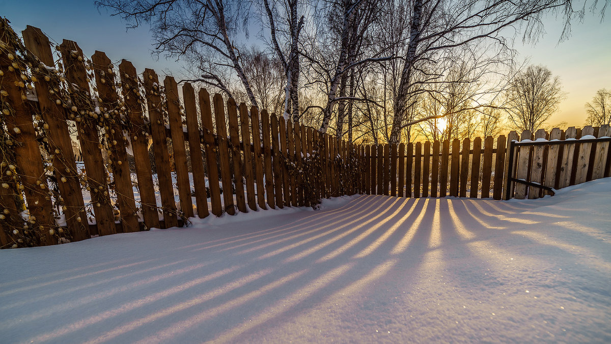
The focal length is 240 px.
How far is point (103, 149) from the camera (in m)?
1.653
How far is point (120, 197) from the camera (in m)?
1.649
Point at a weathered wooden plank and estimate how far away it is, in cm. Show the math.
Pixel: (57, 137)
Opposite edges: (33, 27), (79, 240)
Size in pixels = sqrt((79 - 33)^2 + (240 - 27)^2) = 218 px
Actual size: about 135.0 cm
Depth = focal length * actual size / size in pixels = 240 * 135.0 / 218 = 148.6 cm
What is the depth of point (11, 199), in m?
1.345
